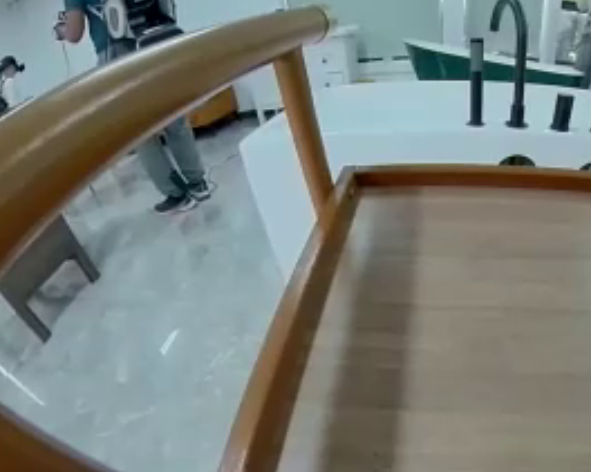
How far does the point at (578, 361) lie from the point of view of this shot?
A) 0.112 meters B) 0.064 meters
A
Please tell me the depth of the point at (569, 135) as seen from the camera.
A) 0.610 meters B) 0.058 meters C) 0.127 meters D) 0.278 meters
A
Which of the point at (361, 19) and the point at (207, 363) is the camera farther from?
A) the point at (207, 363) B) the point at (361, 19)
B
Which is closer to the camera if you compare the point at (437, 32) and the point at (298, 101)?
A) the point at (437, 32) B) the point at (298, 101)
B
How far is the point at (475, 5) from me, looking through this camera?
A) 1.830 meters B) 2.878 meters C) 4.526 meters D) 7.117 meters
B
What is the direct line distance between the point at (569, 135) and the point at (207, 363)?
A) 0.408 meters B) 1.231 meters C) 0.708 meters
B
